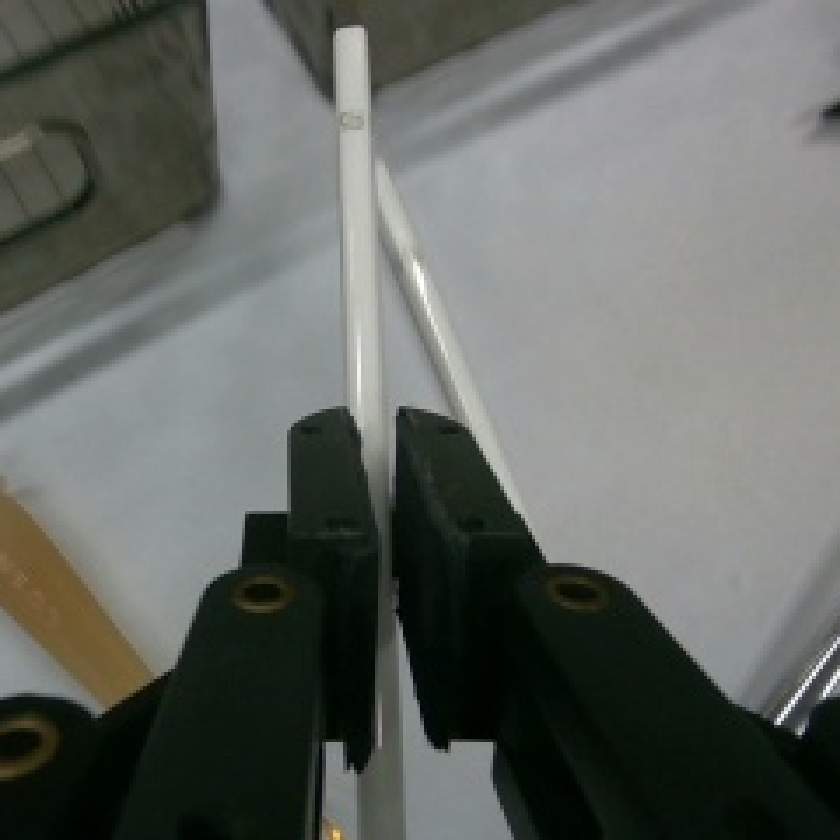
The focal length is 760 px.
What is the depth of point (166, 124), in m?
0.163
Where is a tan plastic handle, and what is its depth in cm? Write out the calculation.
Location: (8, 554)
Edge pixels: (19, 622), (76, 571)
Size in the image = sqrt((76 - 19)^2 + (622 - 571)^2) = 76 px
Physical size: about 1.6 cm
Distance = focal length * physical size / size in the image = 760 * 1.6 / 76 = 16.0 cm
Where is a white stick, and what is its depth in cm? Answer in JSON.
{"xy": [400, 246], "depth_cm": 20.7}
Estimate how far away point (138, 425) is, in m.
0.192
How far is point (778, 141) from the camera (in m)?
0.220
